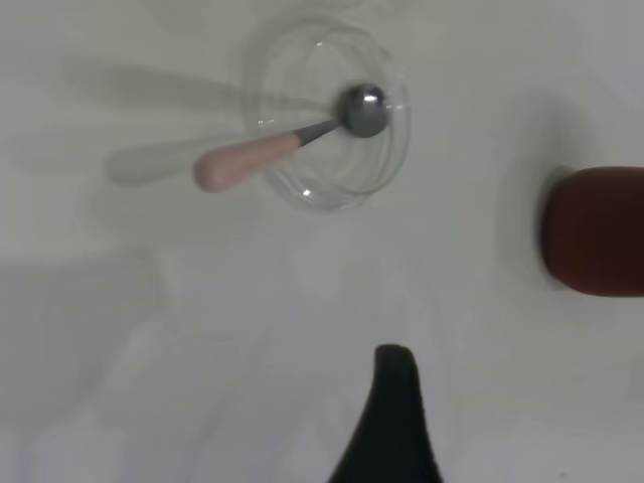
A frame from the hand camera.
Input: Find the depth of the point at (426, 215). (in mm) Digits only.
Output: 353
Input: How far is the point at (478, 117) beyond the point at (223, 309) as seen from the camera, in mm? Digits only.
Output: 123
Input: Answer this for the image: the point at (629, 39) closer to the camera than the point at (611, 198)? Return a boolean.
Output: False
